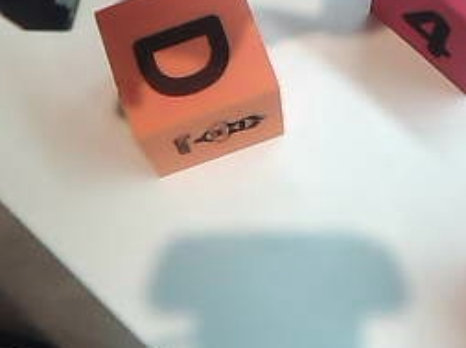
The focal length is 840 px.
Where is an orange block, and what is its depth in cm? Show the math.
Pixel: (185, 50)
Edges: (120, 95), (264, 44)
Size in pixels = sqrt((264 - 120)^2 + (95 - 44)^2) = 153 px
Actual size: about 5.1 cm
Distance = focal length * actual size / size in pixels = 840 * 5.1 / 153 = 28.0 cm
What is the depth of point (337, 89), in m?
0.322
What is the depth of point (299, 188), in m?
0.313
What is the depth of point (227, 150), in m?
0.313
